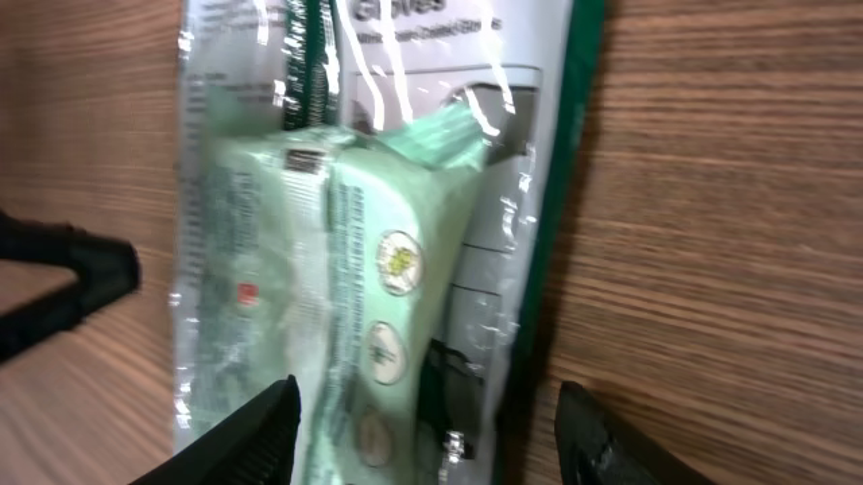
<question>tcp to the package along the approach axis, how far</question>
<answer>1.4 in.</answer>
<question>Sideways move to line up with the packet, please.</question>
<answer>0.7 in left.</answer>
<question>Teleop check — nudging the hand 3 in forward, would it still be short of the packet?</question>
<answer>No.</answer>
